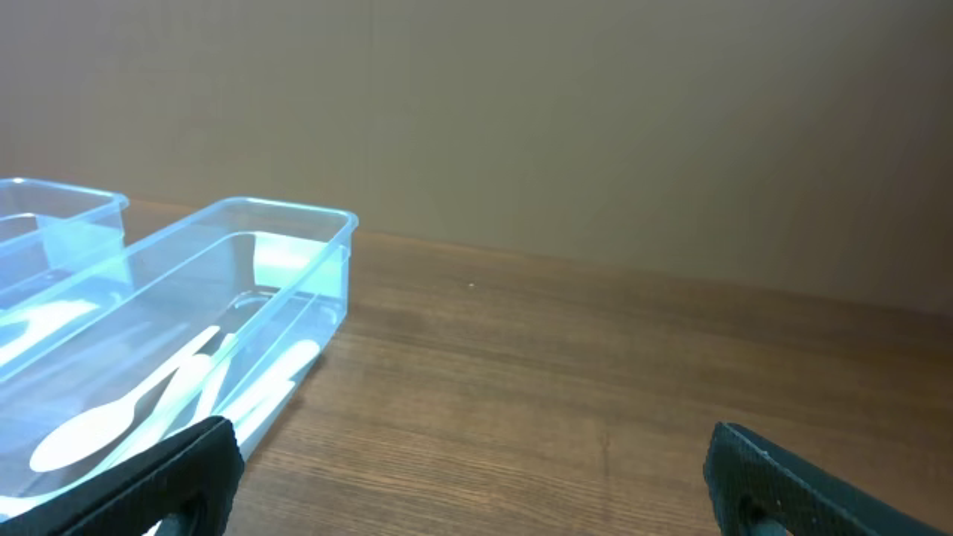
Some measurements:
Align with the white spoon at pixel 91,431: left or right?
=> Left
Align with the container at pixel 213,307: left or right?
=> Left
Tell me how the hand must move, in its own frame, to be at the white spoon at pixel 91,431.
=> 25.0 cm left, then 15.7 cm down, then 16.6 cm forward
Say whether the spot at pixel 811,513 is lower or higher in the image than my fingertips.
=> Lower
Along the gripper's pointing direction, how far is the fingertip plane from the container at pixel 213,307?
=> Approx. 32.5 cm
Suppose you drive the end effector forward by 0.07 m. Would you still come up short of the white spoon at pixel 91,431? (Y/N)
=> Y
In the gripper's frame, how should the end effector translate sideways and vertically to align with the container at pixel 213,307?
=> 24.7 cm left, then 15.3 cm down
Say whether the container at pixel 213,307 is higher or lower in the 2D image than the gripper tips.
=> Higher
